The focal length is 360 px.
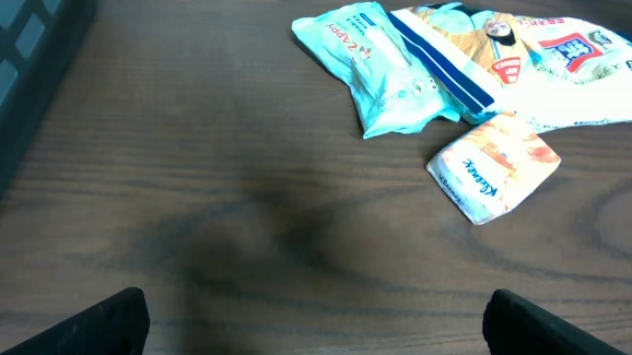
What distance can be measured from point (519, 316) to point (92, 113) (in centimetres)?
27.1

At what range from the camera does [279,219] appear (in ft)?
0.747

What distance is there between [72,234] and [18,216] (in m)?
0.035

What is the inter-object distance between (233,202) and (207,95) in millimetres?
87

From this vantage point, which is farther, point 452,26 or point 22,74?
point 452,26

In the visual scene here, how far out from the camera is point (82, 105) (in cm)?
24.6

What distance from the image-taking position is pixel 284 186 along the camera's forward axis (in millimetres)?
238

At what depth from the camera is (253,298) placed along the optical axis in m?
0.206

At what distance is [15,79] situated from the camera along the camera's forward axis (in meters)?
0.217

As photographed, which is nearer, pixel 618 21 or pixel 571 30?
pixel 571 30

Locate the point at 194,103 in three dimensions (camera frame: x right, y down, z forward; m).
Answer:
(-0.088, -0.054, 0.257)

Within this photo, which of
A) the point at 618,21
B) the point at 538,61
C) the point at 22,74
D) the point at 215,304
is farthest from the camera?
the point at 618,21

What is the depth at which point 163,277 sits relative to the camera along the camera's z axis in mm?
204

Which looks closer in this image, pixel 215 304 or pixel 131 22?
pixel 215 304

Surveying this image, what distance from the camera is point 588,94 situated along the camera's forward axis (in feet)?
0.842

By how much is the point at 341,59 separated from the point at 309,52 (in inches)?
1.29

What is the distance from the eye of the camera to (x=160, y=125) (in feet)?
0.807

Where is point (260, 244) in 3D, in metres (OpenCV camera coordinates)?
(-0.034, 0.041, 0.219)

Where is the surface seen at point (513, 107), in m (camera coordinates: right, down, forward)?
(0.142, -0.050, 0.256)

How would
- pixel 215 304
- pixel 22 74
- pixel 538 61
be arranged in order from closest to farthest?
pixel 215 304 → pixel 22 74 → pixel 538 61

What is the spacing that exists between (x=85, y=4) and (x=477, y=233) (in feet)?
1.128

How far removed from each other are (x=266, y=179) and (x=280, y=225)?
1.31 inches

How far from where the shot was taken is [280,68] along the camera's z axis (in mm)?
279
